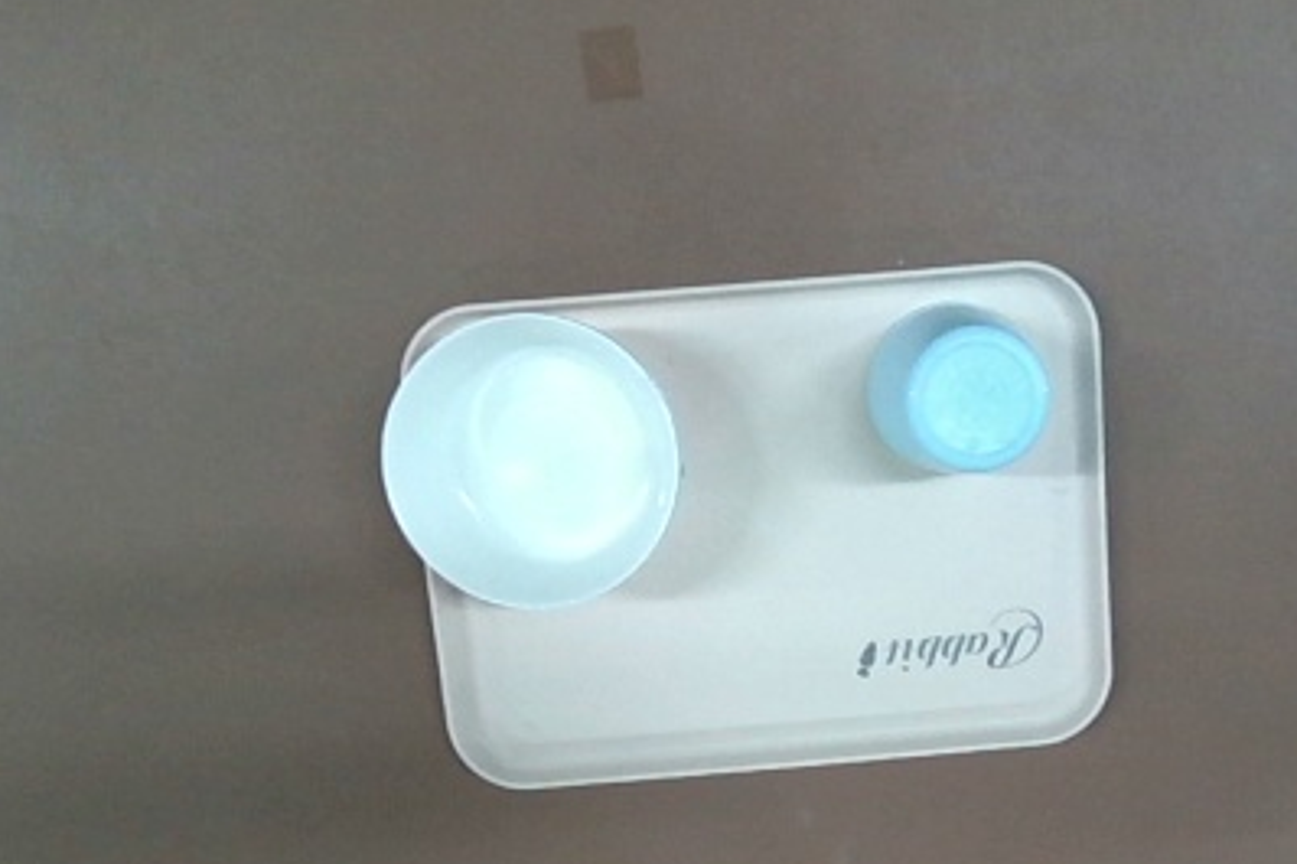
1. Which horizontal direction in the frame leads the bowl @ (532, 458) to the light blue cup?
Right
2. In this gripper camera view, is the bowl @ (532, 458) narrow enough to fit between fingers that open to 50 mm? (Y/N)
N
